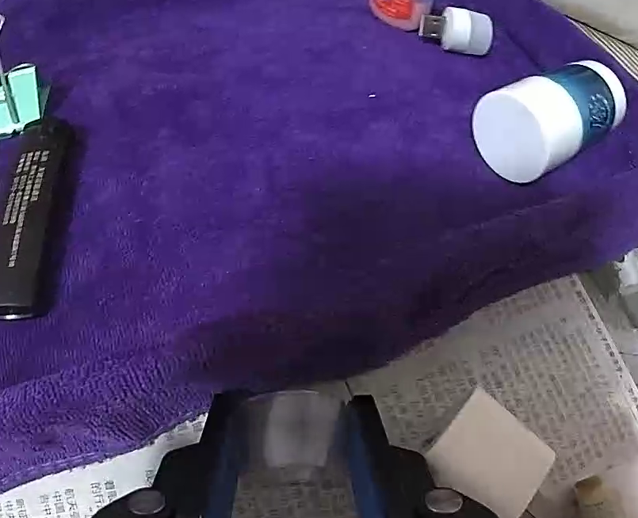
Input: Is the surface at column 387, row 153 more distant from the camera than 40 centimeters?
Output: No
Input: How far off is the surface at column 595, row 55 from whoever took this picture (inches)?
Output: 7.7
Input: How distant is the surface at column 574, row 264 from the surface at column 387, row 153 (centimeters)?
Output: 8.0
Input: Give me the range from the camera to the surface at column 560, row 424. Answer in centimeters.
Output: 13.3
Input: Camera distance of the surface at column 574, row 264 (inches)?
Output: 6.2
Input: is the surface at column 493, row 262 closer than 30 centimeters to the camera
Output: Yes
